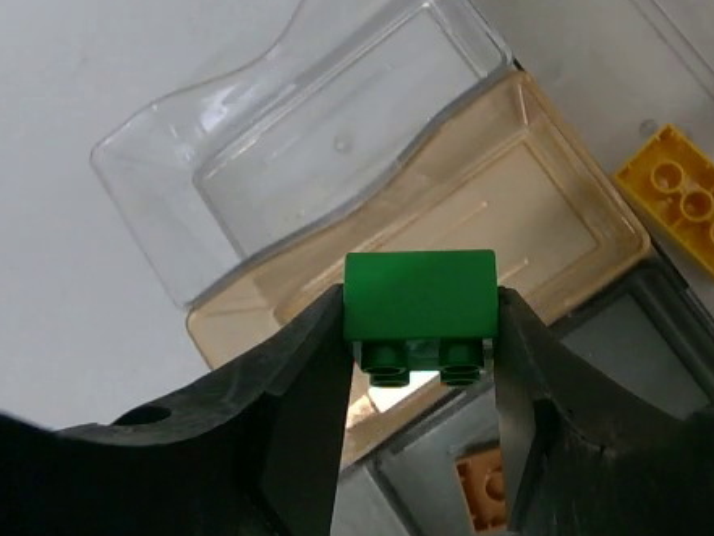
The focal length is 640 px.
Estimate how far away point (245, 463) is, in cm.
6.9
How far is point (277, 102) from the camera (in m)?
0.313
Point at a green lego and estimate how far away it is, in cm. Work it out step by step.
Pixel: (421, 308)
Opposite edges: (419, 251), (422, 369)
Size in pixels = sqrt((422 - 419)^2 + (369 - 251)^2) = 118 px
Physical size ≈ 2.6 cm
Distance from the camera = focal length * physical size / size in pixels = 640 * 2.6 / 118 = 14.1 cm
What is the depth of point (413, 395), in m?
0.253
